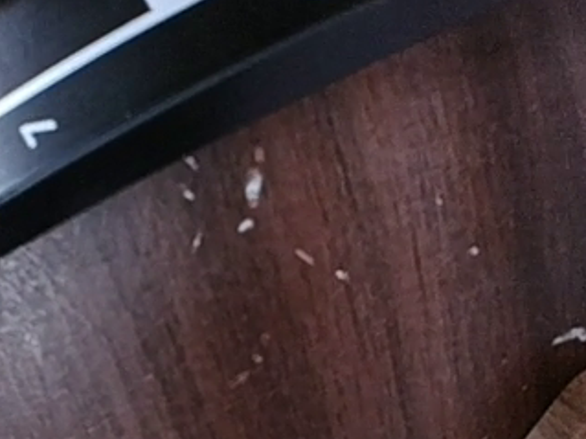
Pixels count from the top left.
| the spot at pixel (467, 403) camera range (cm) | 9.3 |
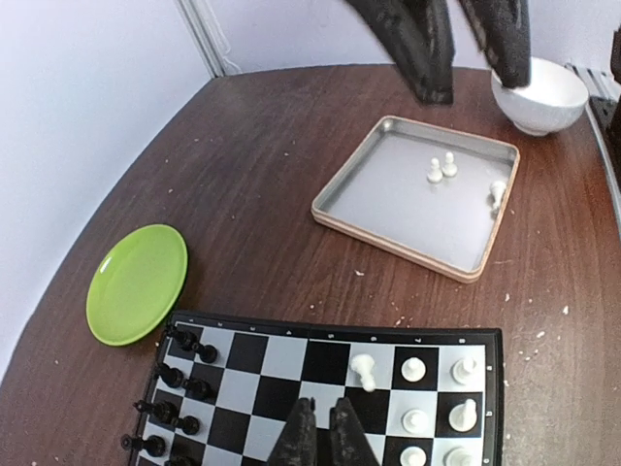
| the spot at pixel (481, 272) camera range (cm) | 24.9 |
